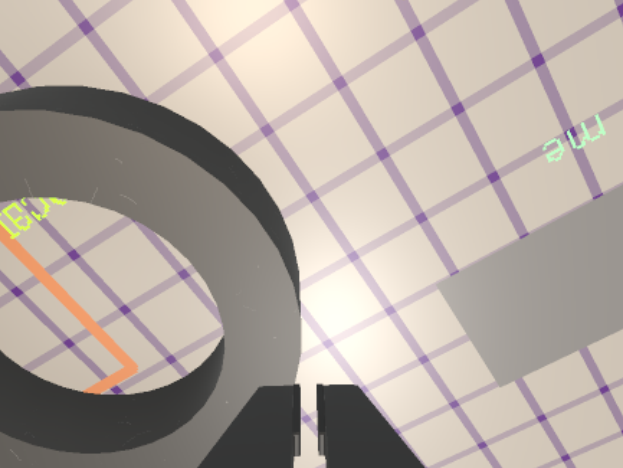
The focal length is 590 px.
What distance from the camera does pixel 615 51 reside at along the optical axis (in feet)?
0.471

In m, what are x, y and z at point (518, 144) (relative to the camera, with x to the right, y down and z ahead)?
(0.053, -0.023, 0.153)

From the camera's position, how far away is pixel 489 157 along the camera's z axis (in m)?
0.154

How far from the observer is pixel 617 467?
0.204 metres

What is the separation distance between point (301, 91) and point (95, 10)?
50 millimetres

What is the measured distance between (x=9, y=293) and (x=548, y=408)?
169 mm

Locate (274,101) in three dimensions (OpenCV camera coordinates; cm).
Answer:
(-0.9, -3.2, 14.6)

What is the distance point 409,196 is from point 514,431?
0.307 feet

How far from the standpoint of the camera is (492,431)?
19.5 centimetres

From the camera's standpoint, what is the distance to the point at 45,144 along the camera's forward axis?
123mm

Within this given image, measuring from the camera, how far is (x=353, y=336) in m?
0.177

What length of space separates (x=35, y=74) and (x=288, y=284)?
78 millimetres

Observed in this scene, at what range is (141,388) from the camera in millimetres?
182

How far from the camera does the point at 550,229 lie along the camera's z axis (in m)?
0.164

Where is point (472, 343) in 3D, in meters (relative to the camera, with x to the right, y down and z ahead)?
(0.049, 0.033, 0.179)

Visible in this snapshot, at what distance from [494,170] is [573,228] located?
0.030m

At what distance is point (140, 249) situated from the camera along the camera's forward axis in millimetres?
162
